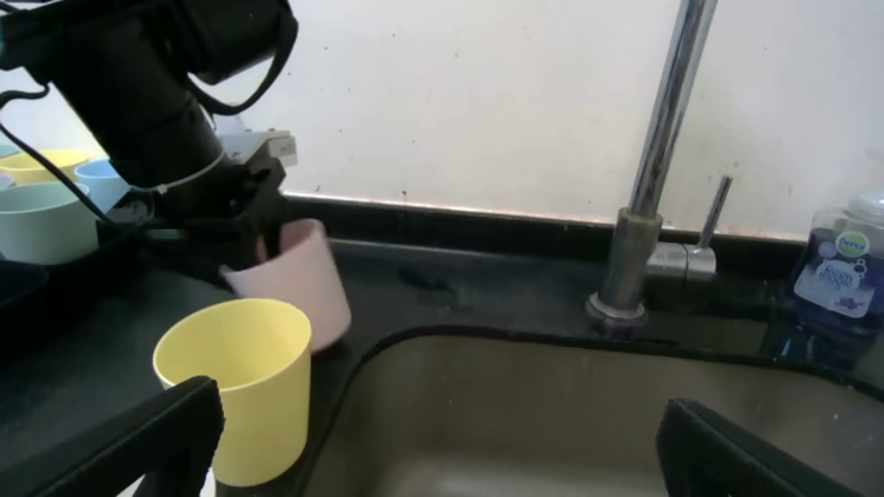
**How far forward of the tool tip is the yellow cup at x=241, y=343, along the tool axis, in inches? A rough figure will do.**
Approx. 6 inches

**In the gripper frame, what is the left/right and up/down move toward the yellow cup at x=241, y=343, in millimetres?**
Left: 126 millimetres, then down: 105 millimetres

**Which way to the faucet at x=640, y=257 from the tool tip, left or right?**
Right

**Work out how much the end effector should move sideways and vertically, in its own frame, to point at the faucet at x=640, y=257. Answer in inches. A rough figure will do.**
Right: 6 inches, then down: 4 inches

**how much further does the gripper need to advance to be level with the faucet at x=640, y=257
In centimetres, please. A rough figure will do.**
Approx. 27 centimetres

